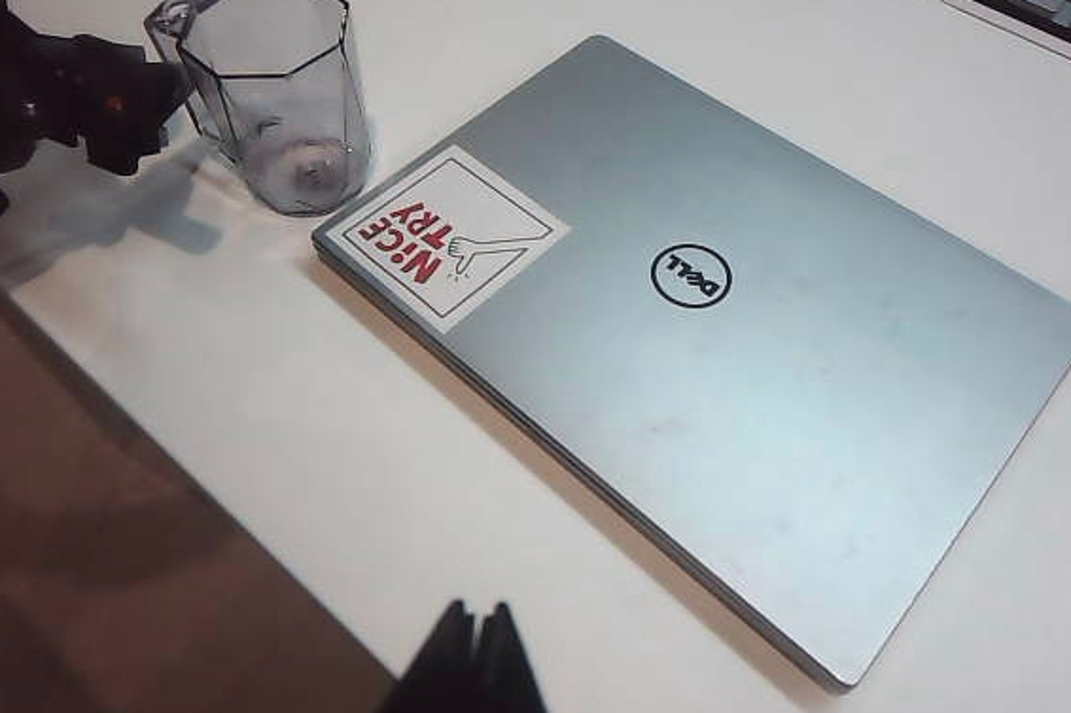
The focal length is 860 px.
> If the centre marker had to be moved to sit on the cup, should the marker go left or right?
Left
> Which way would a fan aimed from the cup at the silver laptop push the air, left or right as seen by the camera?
Right
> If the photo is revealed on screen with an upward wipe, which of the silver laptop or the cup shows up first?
The silver laptop
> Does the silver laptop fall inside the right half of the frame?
Yes
